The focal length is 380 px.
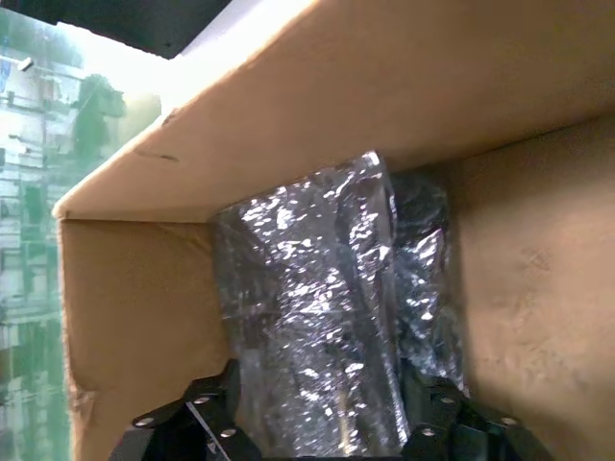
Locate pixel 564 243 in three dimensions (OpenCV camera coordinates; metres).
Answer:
(0.128, 0.007, 0.184)

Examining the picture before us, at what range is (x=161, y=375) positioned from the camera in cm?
24.8

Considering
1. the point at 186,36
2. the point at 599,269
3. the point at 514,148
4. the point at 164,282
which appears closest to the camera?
the point at 599,269

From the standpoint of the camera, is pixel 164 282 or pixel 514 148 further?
pixel 164 282

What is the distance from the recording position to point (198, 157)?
166 millimetres

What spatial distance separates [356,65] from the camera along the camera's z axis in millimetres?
112

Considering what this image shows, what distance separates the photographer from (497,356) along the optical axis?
0.204 m

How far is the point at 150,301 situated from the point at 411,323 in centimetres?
16.7

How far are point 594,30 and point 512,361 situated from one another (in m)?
0.159

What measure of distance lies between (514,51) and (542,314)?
0.448 feet

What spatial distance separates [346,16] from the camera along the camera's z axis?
0.092 meters

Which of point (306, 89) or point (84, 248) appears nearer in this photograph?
point (306, 89)

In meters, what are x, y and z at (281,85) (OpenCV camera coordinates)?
(-0.007, -0.045, 0.118)

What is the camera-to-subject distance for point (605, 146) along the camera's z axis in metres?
0.174

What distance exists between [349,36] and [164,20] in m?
0.371

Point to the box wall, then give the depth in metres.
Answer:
(384, 86), 0.126 metres

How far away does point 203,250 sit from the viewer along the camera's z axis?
0.940ft

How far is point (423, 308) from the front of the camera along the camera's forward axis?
8.11 inches
